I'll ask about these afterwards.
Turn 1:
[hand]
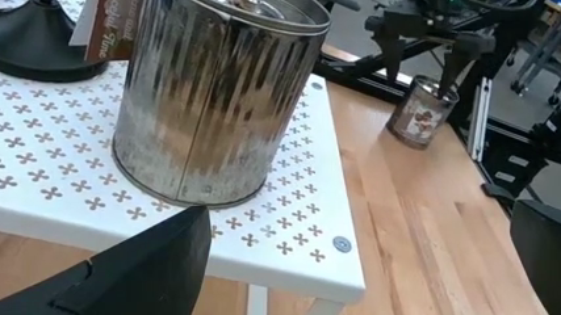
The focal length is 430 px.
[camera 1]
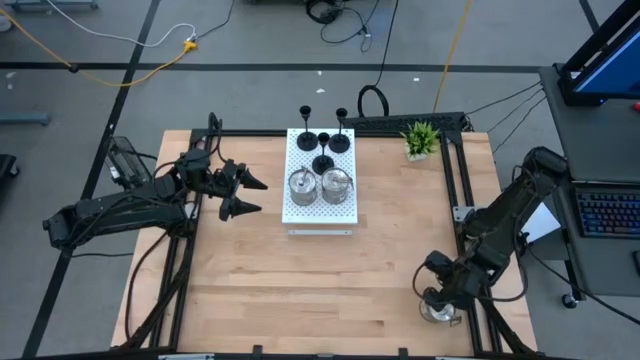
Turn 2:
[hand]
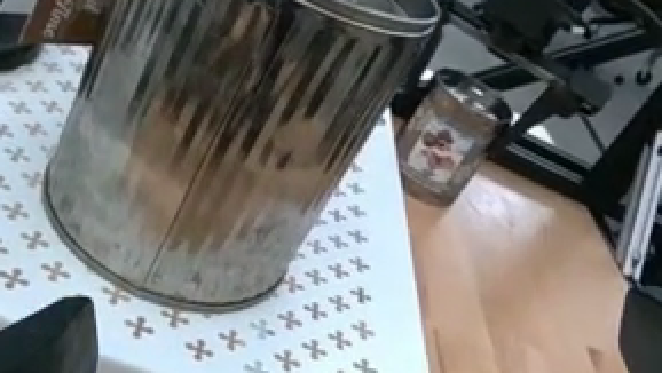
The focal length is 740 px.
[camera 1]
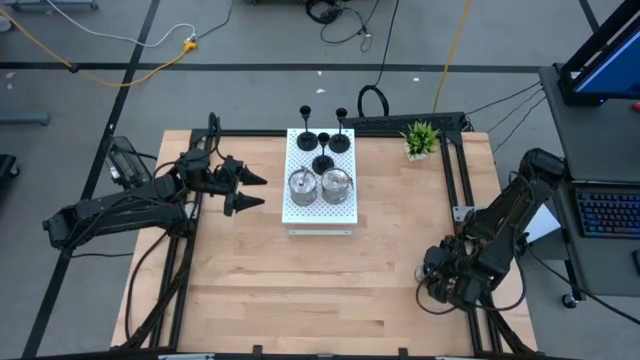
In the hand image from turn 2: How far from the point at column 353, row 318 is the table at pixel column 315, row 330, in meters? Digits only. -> 0.018
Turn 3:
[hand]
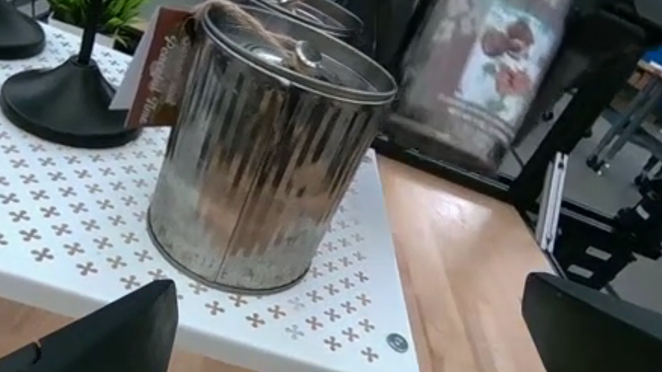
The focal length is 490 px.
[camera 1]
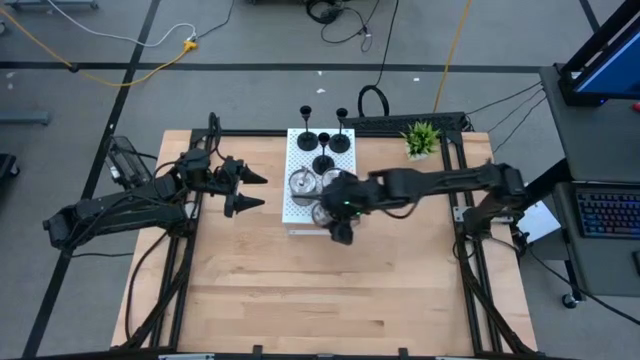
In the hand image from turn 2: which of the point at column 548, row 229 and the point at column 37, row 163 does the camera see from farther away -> point at column 548, row 229
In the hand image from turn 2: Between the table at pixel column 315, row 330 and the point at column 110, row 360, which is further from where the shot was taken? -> table at pixel column 315, row 330
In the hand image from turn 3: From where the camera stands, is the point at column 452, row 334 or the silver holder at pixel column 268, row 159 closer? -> silver holder at pixel column 268, row 159
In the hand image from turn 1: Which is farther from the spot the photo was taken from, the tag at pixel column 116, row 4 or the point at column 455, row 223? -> point at column 455, row 223
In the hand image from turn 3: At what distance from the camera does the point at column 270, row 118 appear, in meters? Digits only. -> 0.155
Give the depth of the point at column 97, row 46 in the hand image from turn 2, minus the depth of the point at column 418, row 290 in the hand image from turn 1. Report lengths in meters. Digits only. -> -0.224
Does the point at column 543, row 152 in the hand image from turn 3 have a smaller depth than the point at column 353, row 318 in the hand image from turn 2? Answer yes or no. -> no
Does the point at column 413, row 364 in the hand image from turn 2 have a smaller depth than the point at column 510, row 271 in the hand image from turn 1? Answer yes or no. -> yes
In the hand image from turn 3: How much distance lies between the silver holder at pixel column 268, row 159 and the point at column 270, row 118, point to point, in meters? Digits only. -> 0.014
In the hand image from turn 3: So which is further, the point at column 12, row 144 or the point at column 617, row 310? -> point at column 12, row 144
